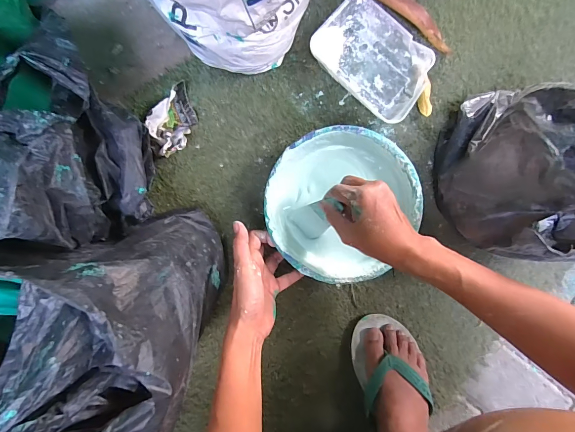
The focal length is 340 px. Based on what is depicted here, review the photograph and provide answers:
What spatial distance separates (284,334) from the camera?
1.602ft

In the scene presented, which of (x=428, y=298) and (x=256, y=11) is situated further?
(x=428, y=298)

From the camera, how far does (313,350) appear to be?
0.495 meters

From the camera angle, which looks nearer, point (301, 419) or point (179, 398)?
point (179, 398)

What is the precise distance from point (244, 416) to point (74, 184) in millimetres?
277

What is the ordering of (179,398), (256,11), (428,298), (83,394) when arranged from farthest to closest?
(428,298)
(256,11)
(179,398)
(83,394)

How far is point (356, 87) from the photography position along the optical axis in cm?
49.4

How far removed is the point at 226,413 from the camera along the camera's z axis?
1.081 ft

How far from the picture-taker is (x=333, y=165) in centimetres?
45.5

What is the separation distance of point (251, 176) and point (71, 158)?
22.6 cm

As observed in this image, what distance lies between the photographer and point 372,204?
345 millimetres

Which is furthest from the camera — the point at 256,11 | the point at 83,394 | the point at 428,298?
the point at 428,298

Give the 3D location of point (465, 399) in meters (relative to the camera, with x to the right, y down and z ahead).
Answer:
(0.277, 0.285, 0.508)

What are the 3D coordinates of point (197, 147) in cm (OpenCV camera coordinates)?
(-12.7, -9.8, 48.5)

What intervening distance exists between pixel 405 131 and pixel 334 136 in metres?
0.136

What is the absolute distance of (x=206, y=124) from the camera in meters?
0.485

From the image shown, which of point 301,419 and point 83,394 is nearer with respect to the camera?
point 83,394

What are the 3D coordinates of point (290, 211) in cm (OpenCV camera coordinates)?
(0.5, -0.6, 46.4)

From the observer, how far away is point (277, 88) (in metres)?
0.494

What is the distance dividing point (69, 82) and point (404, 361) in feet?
1.653

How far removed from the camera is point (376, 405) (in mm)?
462

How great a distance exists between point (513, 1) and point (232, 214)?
546 mm

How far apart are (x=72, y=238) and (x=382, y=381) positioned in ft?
1.362
